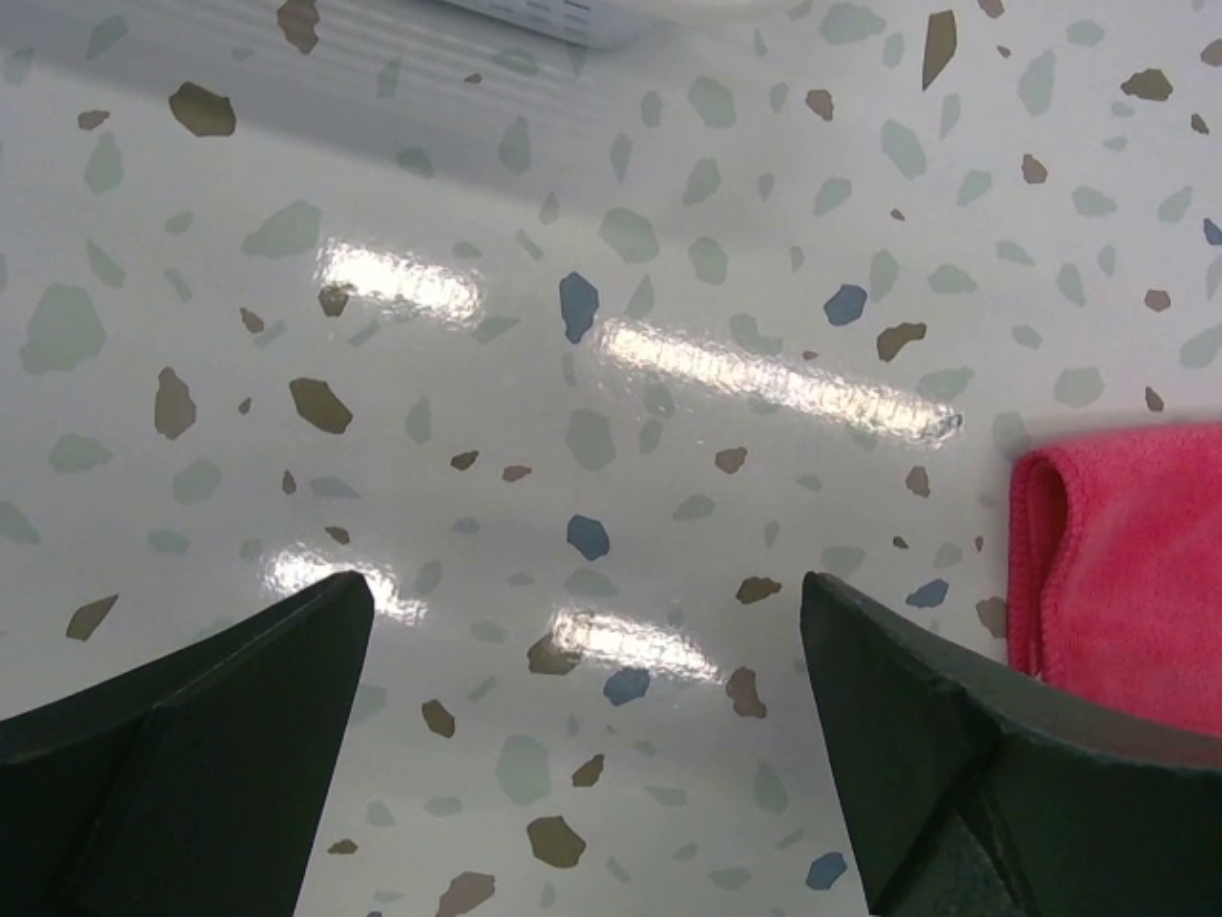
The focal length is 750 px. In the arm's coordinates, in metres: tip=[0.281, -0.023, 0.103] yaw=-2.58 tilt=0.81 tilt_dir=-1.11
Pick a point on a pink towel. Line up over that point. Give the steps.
Pink towel: pixel (1127, 564)
Going straight down, the gripper lands at: (563, 529)
Offset right in the picture ≈ 0.191 m
Offset up in the picture ≈ -0.012 m
Picture right, in the arm's axes = (cos(yaw), sin(yaw)) = (cos(-2.58), sin(-2.58)) = (-0.846, -0.533)
Picture up, in the arm's axes = (-sin(yaw), cos(yaw)) = (0.533, -0.846)
Move = offset right × picture right + offset up × picture up = 0.191 × (-0.846, -0.533) + (-0.012) × (0.533, -0.846) = (-0.168, -0.092) m
Goal = tip + move = (0.281, -0.023) + (-0.168, -0.092) = (0.113, -0.115) m
Length of the move = √((-0.168)² + (-0.092)²) = 0.192 m
Lined up before the move (within 0.02 m)? 0.192 ≥ 0.02, so no
